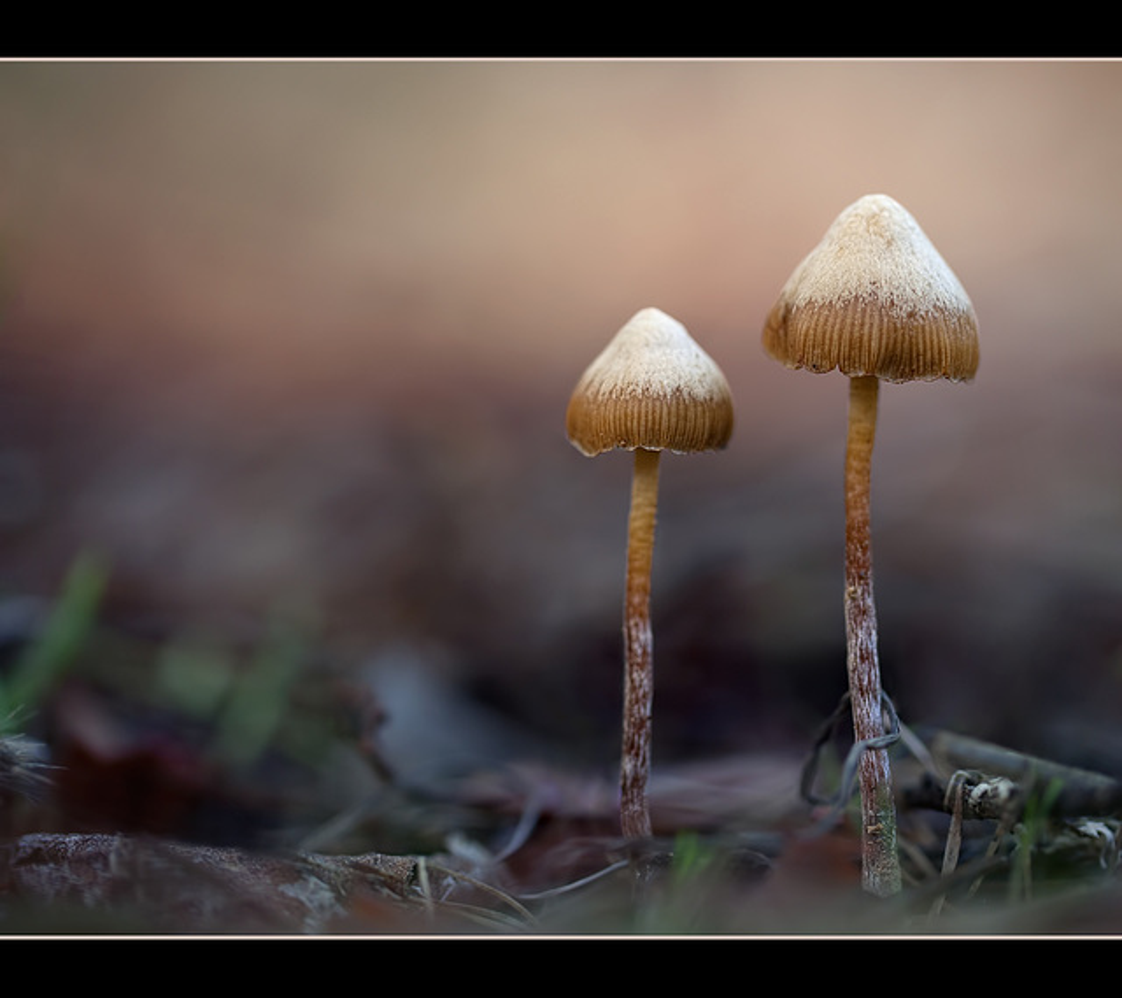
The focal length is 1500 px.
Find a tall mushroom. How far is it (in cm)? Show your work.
Pixel: (873, 342)
Endpoints: (868, 890), (873, 195)
Span in pixels = sqrt((873 - 868)^2 + (890 - 195)^2) = 695 px
Real span: about 6.4 cm
Distance = focal length * real span / span in pixels = 1500 * 6.4 / 695 = 13.8 cm
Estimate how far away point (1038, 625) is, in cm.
16.6
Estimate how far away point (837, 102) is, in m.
0.17
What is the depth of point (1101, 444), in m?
0.16
